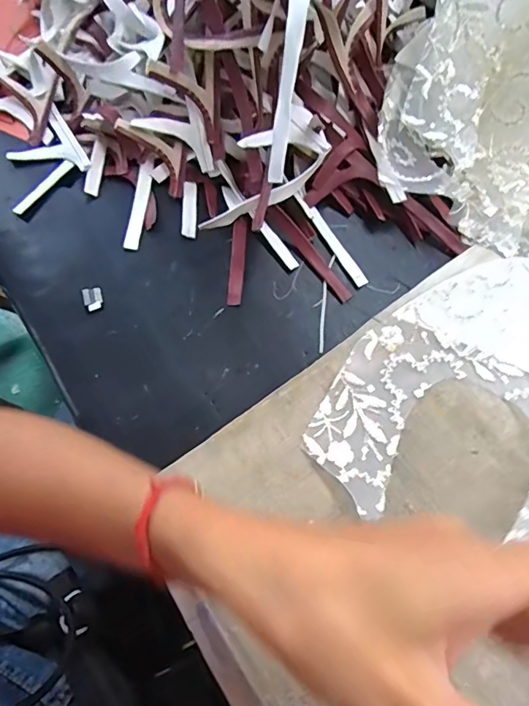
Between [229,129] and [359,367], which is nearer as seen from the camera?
[359,367]

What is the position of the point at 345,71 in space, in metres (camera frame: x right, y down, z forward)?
(0.060, -0.208, 0.360)

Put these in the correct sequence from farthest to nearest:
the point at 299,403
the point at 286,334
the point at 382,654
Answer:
the point at 286,334, the point at 299,403, the point at 382,654

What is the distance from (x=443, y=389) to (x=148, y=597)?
0.296 m

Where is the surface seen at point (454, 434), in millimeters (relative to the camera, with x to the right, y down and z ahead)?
(120, 52, 308)

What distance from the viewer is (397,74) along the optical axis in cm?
37.7

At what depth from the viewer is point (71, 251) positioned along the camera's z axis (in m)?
0.367

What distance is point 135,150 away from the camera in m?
0.379

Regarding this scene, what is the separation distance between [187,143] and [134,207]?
0.064 metres

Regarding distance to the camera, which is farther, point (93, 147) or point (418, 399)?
point (93, 147)

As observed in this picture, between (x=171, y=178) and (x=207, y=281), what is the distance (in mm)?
90

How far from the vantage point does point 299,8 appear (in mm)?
265

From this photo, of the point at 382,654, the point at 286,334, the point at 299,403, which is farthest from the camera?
the point at 286,334

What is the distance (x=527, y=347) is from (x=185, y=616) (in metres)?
0.271

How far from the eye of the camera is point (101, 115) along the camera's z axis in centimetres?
38.0

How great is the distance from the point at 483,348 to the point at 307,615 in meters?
0.235

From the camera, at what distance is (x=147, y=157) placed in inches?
15.01

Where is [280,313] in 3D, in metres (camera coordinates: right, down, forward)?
(0.012, -0.029, 0.359)

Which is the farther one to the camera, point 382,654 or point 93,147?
point 93,147

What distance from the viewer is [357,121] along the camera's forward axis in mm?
388

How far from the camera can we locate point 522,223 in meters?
0.363

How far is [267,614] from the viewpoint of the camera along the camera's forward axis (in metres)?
0.150

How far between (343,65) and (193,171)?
0.444ft
